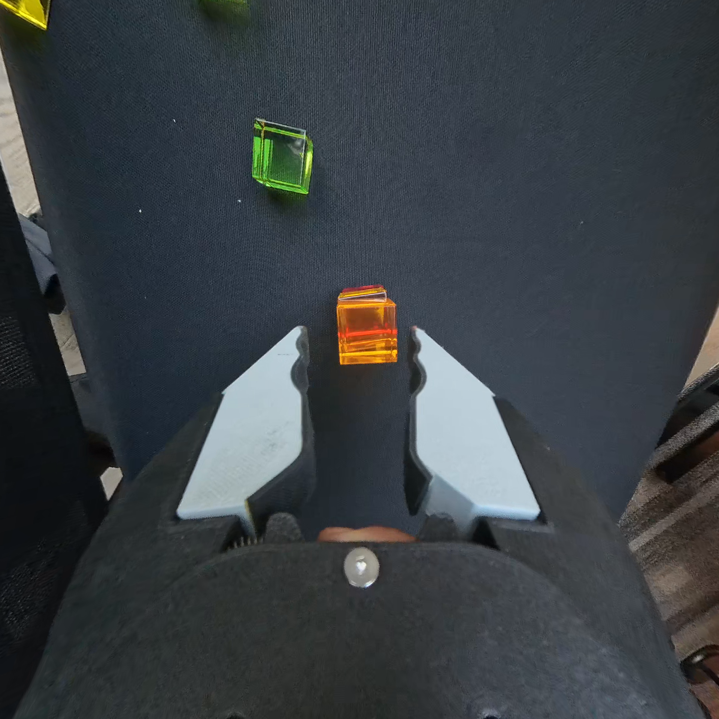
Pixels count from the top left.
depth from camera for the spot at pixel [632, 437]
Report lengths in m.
It's roughly 0.248 m from the lens.

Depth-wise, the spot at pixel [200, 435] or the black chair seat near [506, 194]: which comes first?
Pretty sure it's the spot at pixel [200, 435].

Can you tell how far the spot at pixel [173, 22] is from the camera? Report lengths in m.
I'd estimate 0.142 m.

